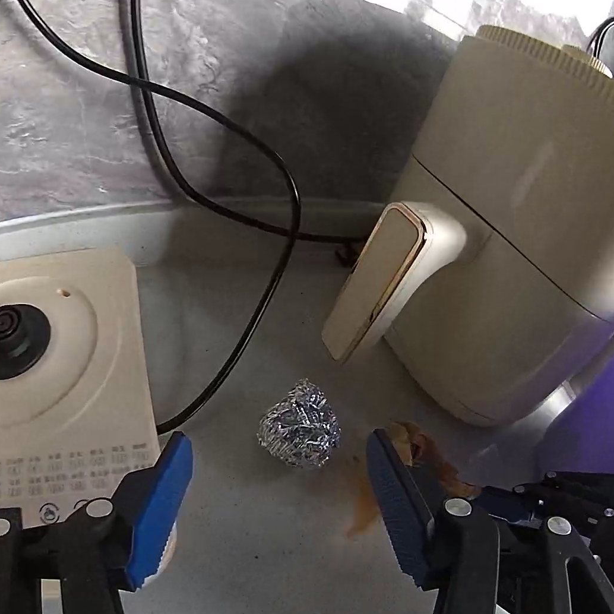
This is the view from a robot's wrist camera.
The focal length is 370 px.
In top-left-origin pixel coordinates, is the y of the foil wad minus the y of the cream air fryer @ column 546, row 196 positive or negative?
positive
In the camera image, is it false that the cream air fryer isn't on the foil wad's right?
yes
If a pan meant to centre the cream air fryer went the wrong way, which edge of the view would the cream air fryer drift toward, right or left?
right
